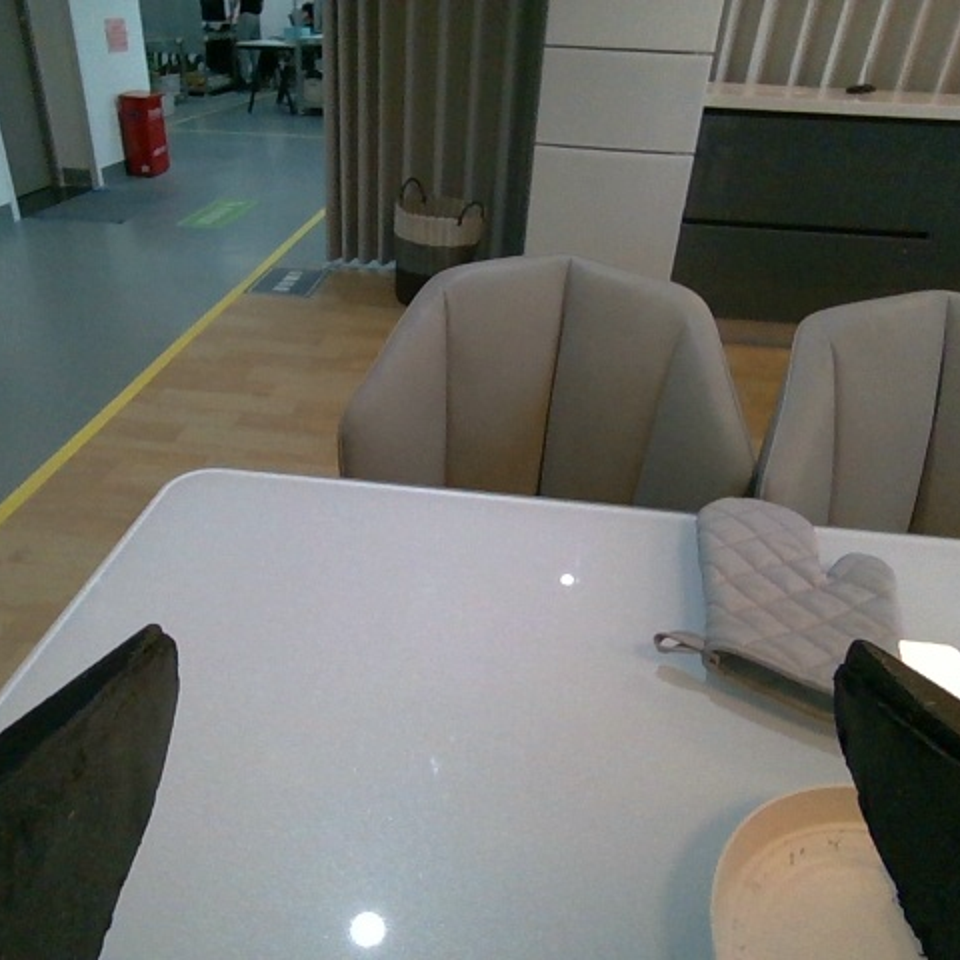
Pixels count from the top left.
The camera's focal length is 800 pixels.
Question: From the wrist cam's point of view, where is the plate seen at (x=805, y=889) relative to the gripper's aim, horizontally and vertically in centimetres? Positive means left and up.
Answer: (-20.1, -34.2)

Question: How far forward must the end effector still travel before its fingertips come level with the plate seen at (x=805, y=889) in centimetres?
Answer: 19.3

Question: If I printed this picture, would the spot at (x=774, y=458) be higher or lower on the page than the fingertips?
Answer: higher

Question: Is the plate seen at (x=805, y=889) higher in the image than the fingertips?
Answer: no

